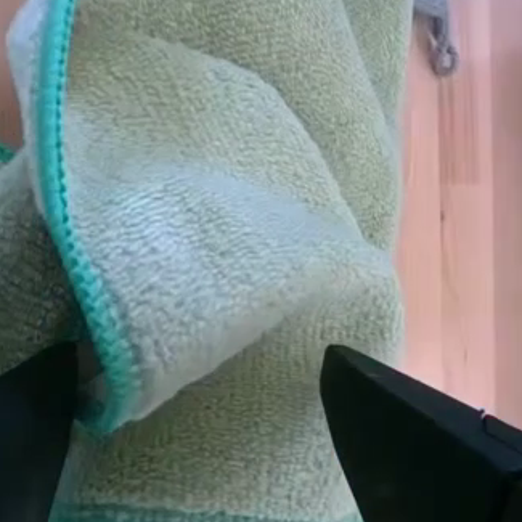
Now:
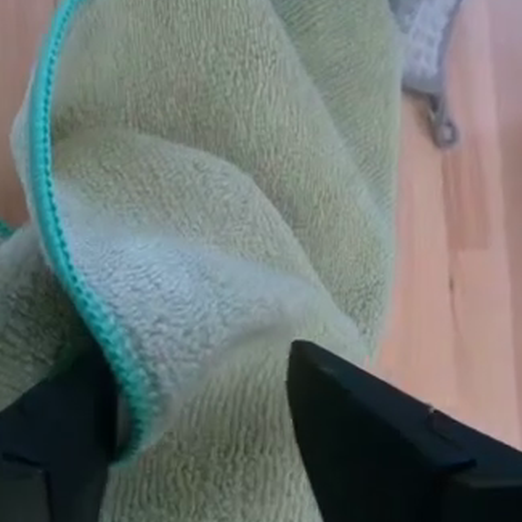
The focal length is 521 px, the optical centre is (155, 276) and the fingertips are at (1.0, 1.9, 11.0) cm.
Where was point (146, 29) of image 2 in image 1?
out of view
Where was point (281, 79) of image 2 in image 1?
out of view
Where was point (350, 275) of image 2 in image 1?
[359, 205]
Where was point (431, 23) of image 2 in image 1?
out of view
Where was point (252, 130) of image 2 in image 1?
[274, 44]
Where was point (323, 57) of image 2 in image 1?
out of view
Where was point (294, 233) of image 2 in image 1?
[322, 154]
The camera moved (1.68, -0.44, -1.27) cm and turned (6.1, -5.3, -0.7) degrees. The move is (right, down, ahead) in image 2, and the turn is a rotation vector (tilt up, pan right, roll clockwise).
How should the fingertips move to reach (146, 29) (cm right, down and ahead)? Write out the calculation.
Same point in image 1: out of view, so can't triangulate
Estimated depth ≈ 13.5 cm
Right of the camera = (x - centre x) * depth / focal length = (146 - 155) * 13.5 / 521 = -0.2 cm
Down from the camera = (y - centre y) * depth / focal length = (29 - 276) * 13.5 / 521 = -6.4 cm
From the fingertips = (right, down, depth) - fingertips = (-0.2, -6.4, 13.5) - (1.0, 1.9, 11.0) = (-1.2, -8.3, 2.5) cm
Between the fingers? no
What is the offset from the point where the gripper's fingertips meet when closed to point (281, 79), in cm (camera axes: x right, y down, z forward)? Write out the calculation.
Same point in image 1: out of view, so can't triangulate
Estimated depth ≈ 14.9 cm
Right of the camera = (x - centre x) * depth / focal length = (281 - 155) * 14.9 / 521 = 3.6 cm
Down from the camera = (y - centre y) * depth / focal length = (79 - 276) * 14.9 / 521 = -5.6 cm
From the fingertips = (right, down, depth) - fingertips = (3.6, -5.6, 14.9) - (1.0, 1.9, 11.0) = (2.6, -7.5, 3.9) cm
Between the fingers? no
